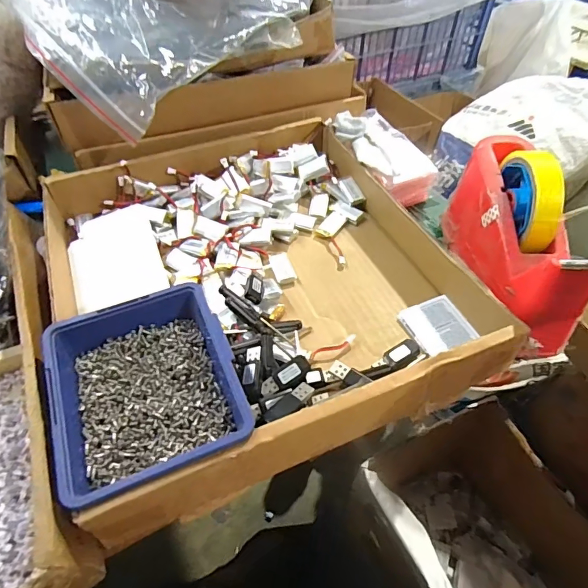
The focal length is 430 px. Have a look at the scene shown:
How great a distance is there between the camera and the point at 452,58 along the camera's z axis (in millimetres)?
1521

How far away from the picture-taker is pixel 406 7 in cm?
125.9

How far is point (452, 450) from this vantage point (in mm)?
959

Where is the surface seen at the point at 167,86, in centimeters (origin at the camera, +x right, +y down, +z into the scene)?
(-13.6, -22.2, 45.9)

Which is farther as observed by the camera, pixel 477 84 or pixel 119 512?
pixel 477 84

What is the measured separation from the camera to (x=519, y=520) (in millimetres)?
816

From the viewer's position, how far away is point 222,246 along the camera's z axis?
0.449m

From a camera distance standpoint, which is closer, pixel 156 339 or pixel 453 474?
pixel 156 339

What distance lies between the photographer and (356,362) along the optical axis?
0.378m

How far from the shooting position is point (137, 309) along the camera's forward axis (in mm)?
344

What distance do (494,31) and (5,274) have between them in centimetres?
190.4

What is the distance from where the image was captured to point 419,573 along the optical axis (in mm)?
598

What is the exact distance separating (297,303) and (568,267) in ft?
0.741

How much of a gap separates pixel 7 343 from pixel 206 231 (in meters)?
0.211

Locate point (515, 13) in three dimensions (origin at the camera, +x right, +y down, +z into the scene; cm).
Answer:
(80.5, -102.0, 156.3)

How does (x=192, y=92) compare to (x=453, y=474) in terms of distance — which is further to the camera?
(x=453, y=474)

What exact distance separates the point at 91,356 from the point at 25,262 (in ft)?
0.436

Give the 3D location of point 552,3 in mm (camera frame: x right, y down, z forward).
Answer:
(886, -997, 1471)

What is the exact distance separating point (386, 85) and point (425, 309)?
121.4cm

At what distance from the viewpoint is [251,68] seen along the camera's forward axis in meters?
0.539

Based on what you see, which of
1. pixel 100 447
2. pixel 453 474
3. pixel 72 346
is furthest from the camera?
pixel 453 474

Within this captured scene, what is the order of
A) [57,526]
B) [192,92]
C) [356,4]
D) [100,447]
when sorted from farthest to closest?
[356,4], [192,92], [100,447], [57,526]

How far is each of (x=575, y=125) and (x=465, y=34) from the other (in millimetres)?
688
